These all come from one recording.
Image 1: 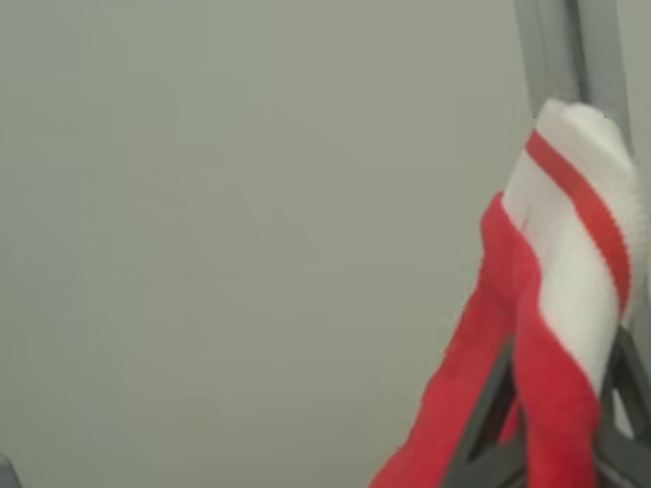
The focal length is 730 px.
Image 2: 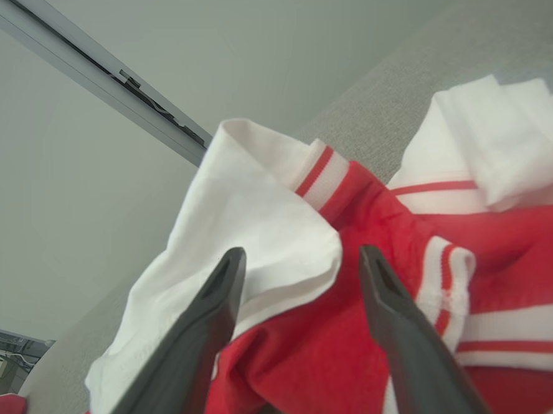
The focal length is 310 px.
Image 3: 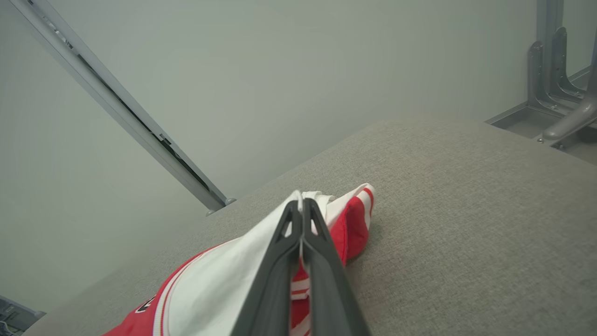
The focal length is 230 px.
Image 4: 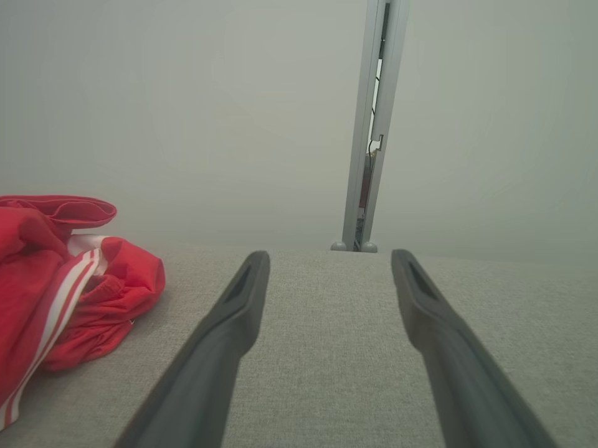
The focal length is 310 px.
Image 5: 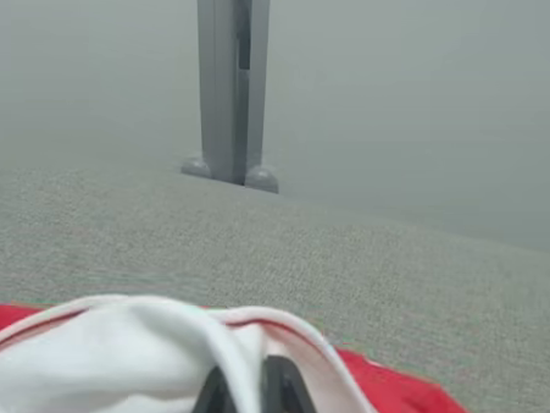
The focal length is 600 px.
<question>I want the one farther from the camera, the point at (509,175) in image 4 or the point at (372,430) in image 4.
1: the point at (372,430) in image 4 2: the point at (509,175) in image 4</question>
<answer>2</answer>
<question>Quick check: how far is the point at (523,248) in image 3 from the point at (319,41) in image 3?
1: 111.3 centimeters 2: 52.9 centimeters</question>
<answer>2</answer>
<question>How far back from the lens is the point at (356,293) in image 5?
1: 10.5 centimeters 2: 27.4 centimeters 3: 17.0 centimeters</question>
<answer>2</answer>
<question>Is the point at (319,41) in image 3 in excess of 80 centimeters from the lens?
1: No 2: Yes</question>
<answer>1</answer>
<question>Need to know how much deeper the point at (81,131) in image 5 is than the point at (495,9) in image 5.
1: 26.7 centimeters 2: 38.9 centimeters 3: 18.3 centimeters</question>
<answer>3</answer>
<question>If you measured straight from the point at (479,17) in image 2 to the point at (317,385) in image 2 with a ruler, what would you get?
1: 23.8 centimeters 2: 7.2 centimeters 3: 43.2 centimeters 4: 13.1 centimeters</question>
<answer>1</answer>
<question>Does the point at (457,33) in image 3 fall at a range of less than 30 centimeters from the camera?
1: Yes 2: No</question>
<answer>2</answer>
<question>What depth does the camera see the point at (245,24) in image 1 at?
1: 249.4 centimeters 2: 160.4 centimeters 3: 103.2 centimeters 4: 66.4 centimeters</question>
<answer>4</answer>
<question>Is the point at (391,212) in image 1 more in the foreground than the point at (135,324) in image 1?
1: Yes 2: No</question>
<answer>1</answer>
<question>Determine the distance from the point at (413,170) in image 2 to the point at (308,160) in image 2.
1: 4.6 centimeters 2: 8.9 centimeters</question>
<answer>1</answer>
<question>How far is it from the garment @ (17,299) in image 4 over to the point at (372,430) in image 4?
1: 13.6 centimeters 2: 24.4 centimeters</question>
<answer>2</answer>
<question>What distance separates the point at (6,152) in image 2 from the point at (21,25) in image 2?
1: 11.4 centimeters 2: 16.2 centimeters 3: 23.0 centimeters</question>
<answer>3</answer>
